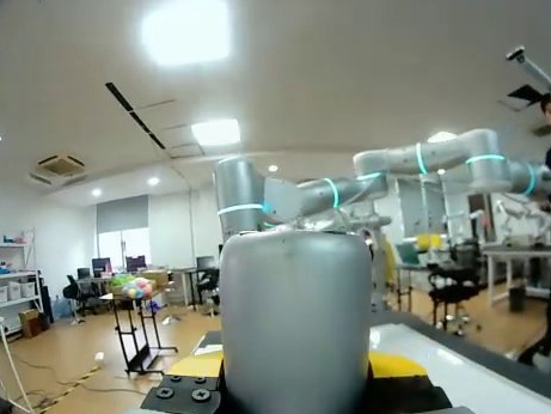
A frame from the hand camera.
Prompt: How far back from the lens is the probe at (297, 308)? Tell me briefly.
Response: The distance from the camera to the probe at (297, 308) is 6.5 cm.

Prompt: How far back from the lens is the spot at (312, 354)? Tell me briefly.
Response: The distance from the camera to the spot at (312, 354) is 6.2 cm.

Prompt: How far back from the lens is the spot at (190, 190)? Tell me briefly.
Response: The distance from the camera to the spot at (190, 190) is 491.4 cm.

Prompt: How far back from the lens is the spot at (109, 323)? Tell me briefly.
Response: The distance from the camera to the spot at (109, 323) is 325.7 cm.

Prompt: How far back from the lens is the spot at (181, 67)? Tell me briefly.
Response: The distance from the camera to the spot at (181, 67) is 191.7 cm.

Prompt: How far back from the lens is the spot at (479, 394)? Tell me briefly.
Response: The distance from the camera to the spot at (479, 394) is 20.7 cm.

